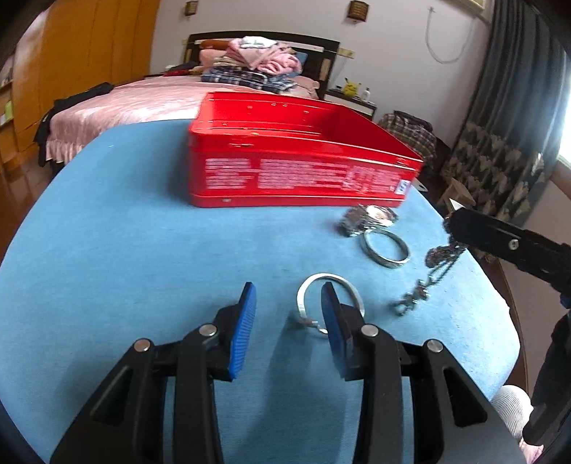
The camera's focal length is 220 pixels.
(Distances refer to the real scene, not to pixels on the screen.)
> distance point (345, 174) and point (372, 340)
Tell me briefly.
Point (345, 174) and point (372, 340) sit about 16.3 cm from each other.
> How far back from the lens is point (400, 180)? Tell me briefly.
Looking through the camera, point (400, 180) is about 22.3 cm away.
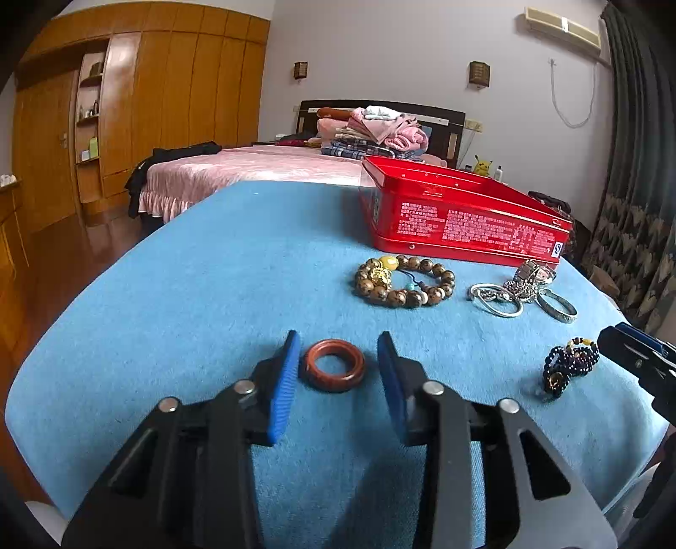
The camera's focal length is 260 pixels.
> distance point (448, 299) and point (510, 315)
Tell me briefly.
Point (448, 299) and point (510, 315) sit about 5.1 cm from each other.
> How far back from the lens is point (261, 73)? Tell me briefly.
Looking through the camera, point (261, 73) is about 279.1 cm away.
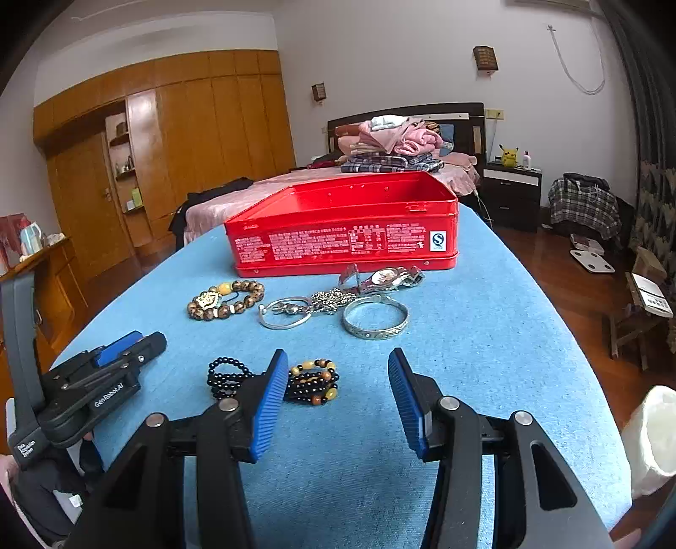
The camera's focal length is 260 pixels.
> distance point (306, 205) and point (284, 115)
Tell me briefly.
Point (306, 205) and point (284, 115) sit about 379.8 cm from each other.
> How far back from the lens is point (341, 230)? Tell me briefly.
Looking through the camera, point (341, 230) is about 23.8 cm away.
